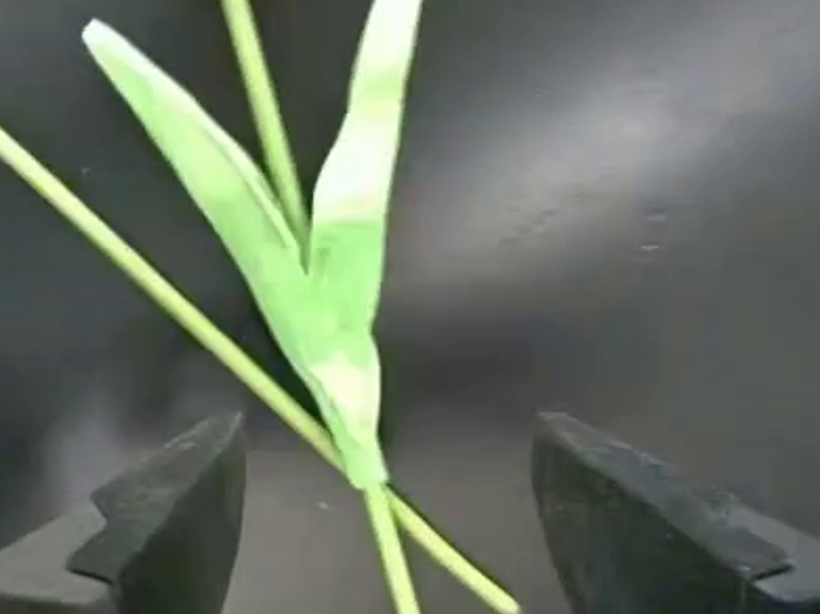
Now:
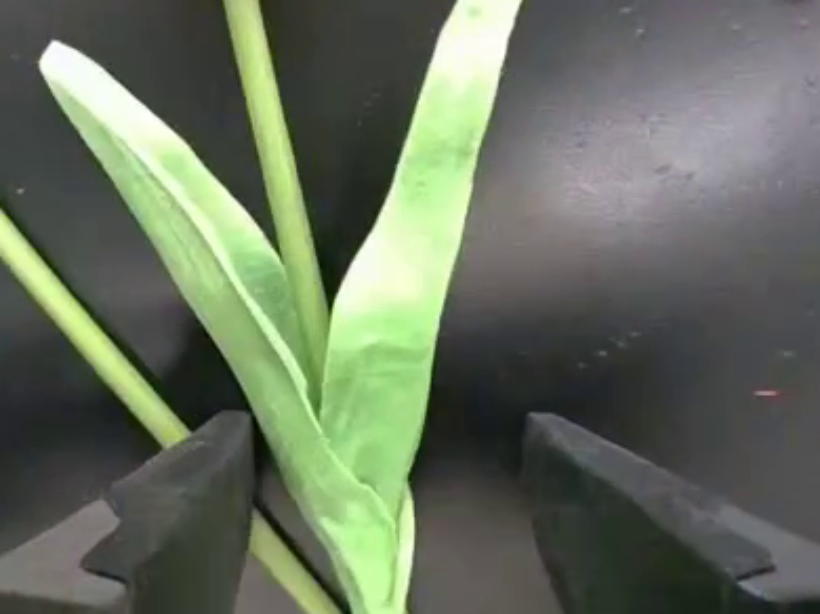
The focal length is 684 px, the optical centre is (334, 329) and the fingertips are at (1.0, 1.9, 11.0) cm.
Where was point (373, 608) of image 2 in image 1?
[350, 431]
